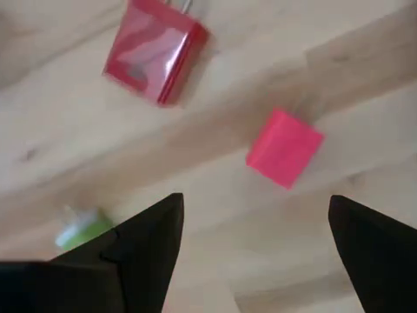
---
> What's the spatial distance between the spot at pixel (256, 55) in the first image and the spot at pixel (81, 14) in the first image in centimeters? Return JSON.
{"estimate_cm": 12.7}
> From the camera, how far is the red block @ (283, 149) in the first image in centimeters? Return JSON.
{"estimate_cm": 16.3}
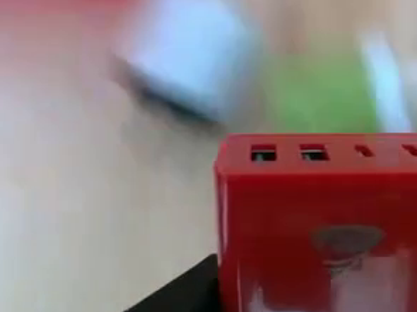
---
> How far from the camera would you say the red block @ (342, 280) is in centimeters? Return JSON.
{"estimate_cm": 7.6}
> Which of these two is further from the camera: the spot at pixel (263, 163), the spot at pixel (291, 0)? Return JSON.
{"estimate": "spot at pixel (291, 0)"}
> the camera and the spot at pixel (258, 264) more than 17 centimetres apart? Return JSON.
{"estimate": false}
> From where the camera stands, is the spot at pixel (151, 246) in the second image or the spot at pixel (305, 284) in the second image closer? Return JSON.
{"estimate": "spot at pixel (305, 284) in the second image"}
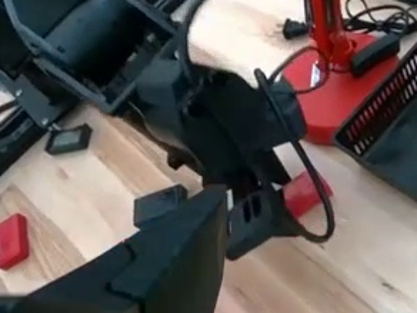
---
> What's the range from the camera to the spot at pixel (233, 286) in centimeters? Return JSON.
{"estimate_cm": 46.9}
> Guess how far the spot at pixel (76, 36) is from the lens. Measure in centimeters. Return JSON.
{"estimate_cm": 32.4}
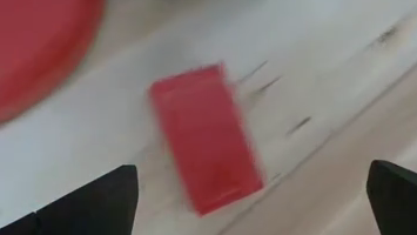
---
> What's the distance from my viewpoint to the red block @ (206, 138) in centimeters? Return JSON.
{"estimate_cm": 17.0}
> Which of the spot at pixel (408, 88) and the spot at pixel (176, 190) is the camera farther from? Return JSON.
{"estimate": "spot at pixel (408, 88)"}
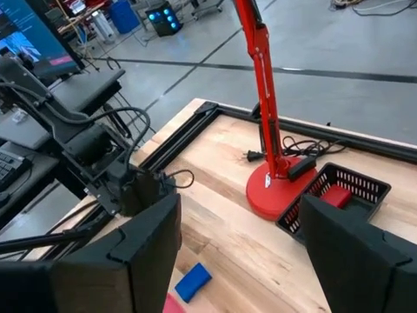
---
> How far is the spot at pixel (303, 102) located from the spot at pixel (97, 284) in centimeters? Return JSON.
{"estimate_cm": 230.5}
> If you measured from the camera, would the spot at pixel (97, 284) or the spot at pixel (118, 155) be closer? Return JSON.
{"estimate": "spot at pixel (97, 284)"}
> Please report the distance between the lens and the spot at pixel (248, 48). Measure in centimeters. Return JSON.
{"estimate_cm": 42.7}
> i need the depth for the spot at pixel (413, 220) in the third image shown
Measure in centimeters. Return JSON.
{"estimate_cm": 41.5}
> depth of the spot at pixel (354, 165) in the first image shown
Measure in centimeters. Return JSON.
{"estimate_cm": 18.4}
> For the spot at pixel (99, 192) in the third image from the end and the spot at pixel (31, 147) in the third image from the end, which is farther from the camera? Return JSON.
{"estimate": "spot at pixel (31, 147) in the third image from the end"}
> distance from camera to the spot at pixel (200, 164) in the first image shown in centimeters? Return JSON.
{"estimate_cm": 20.8}
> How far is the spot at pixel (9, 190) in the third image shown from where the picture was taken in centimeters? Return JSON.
{"estimate_cm": 70.0}
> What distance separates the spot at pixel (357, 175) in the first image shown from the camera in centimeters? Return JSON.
{"estimate_cm": 18.5}
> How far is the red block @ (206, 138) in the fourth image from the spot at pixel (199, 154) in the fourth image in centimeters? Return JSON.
{"estimate_cm": 0.8}
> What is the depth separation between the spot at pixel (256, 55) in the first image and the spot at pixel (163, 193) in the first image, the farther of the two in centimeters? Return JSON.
{"estimate_cm": 3.4}
